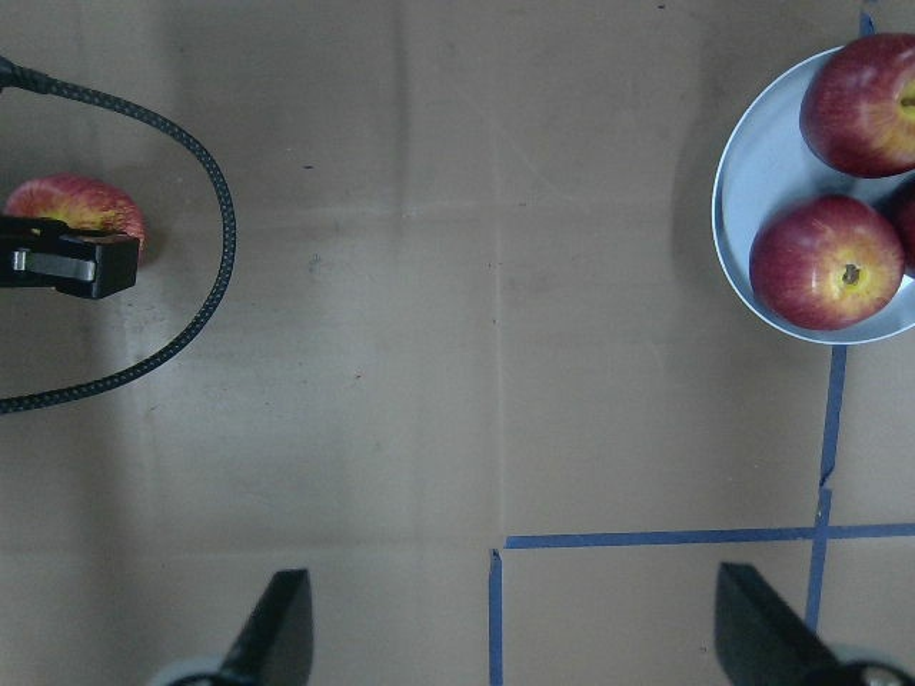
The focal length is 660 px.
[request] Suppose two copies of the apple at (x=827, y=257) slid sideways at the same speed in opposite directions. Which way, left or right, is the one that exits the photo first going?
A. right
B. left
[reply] A
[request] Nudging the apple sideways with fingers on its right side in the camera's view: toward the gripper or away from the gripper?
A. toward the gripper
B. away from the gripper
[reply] A
